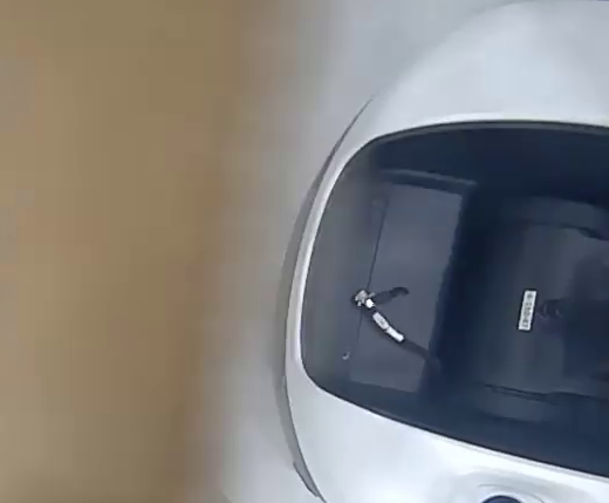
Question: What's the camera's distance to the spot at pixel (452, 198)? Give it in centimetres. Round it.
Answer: 71 cm

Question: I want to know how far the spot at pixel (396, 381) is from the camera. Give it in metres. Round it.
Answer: 0.67 m

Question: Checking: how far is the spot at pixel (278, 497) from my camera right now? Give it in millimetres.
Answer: 841 mm

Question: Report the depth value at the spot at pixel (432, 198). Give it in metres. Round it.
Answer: 0.71 m

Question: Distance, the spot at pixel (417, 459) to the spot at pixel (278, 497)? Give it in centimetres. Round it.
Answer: 35 cm

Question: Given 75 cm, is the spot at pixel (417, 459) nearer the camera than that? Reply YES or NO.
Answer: YES

